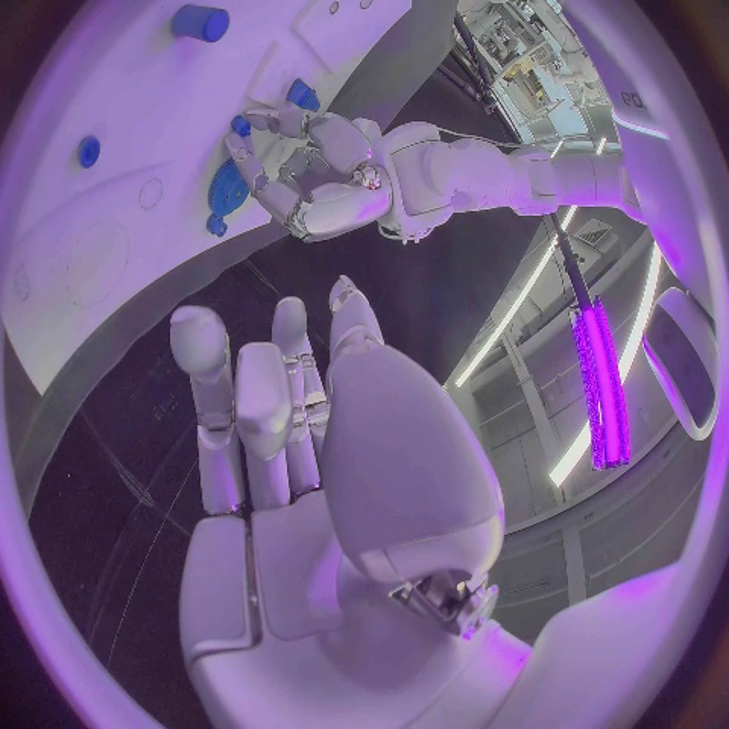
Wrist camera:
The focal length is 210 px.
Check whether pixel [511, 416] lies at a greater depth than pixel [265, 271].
Yes
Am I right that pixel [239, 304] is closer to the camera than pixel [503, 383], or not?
Yes
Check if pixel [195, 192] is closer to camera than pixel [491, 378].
Yes
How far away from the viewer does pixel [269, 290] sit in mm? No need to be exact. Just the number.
802
